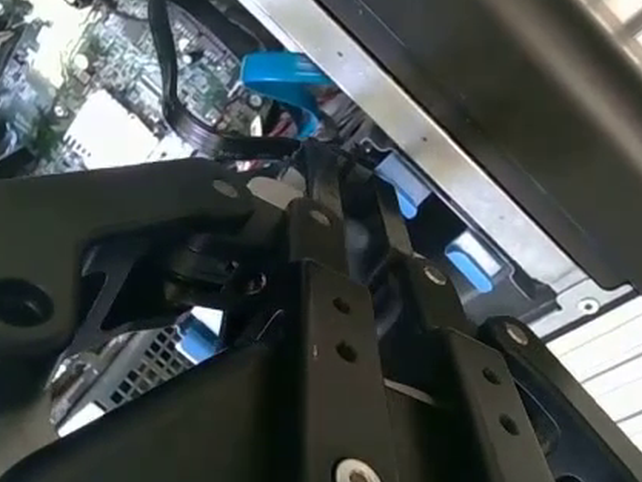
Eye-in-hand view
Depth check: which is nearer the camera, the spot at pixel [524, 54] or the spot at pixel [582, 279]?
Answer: The spot at pixel [524, 54].
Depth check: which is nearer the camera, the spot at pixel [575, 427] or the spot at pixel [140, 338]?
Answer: The spot at pixel [575, 427].
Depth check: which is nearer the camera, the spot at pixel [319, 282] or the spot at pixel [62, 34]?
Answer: The spot at pixel [319, 282].
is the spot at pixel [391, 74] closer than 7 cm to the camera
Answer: Nope.
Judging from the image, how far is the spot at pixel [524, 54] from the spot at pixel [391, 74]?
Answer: 3.0 cm.
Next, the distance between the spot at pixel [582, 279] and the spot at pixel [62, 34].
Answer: 30.1 cm.
